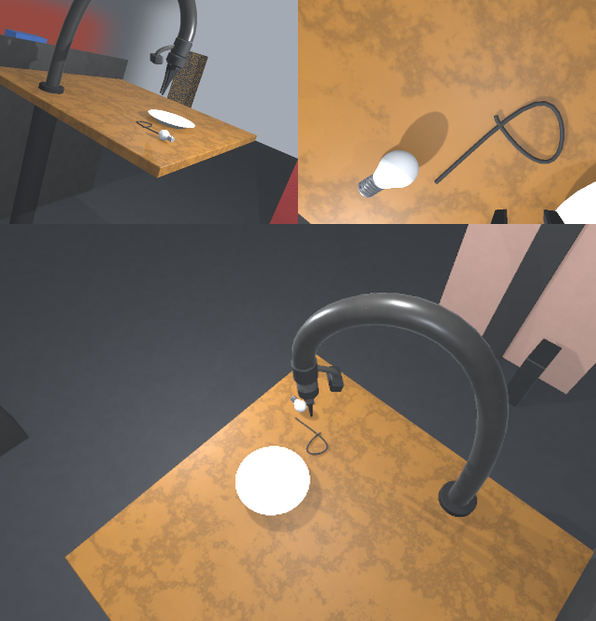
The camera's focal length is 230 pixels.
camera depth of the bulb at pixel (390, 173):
19.8 centimeters
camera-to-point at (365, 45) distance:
22.7 centimeters
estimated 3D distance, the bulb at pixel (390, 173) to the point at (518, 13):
16.9 centimeters
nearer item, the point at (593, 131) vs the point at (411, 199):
The point at (593, 131)
